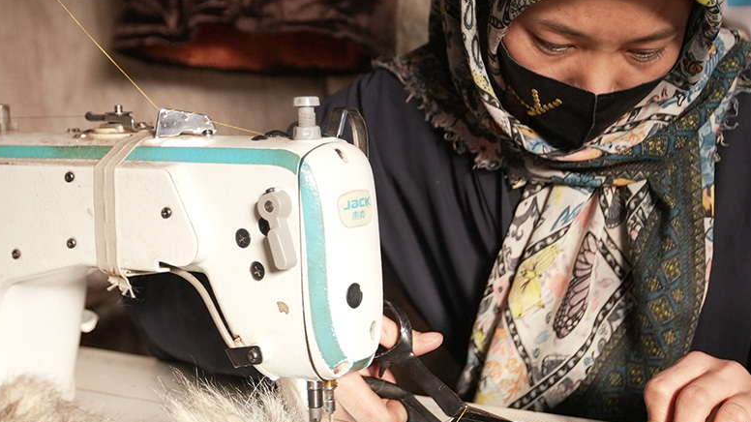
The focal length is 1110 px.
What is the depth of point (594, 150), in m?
0.998
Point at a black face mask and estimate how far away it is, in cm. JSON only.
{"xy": [562, 105], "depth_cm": 98.1}
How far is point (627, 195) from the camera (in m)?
1.022
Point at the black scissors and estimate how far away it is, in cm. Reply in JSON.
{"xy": [443, 397], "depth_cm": 84.9}
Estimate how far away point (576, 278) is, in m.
1.028
